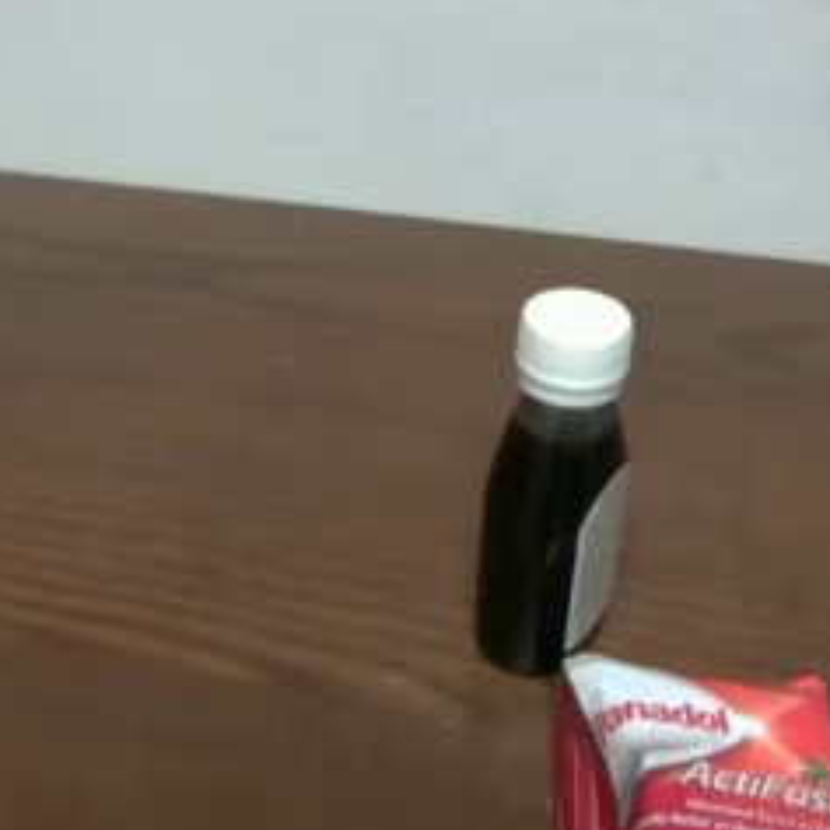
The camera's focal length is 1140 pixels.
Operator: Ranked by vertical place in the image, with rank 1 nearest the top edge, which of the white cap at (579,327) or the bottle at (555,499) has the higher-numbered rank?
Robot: The bottle
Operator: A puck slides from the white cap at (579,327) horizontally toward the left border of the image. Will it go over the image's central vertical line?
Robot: Yes
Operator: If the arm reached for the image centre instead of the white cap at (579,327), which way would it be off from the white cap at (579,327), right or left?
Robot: Left
